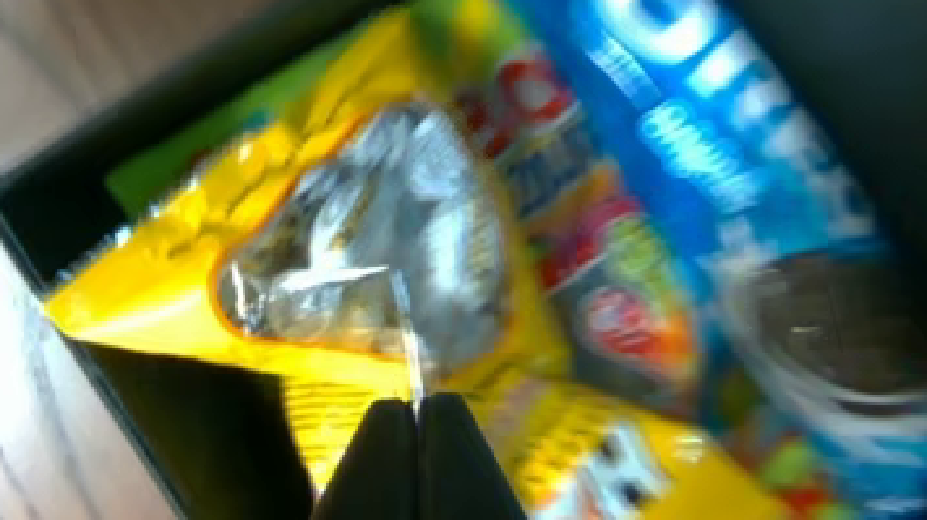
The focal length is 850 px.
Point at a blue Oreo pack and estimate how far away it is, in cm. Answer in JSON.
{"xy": [750, 194], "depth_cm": 20.2}
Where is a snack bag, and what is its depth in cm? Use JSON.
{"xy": [325, 262], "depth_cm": 17.7}
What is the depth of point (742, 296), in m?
0.205
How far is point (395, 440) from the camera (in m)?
0.080
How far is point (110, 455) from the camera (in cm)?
25.2
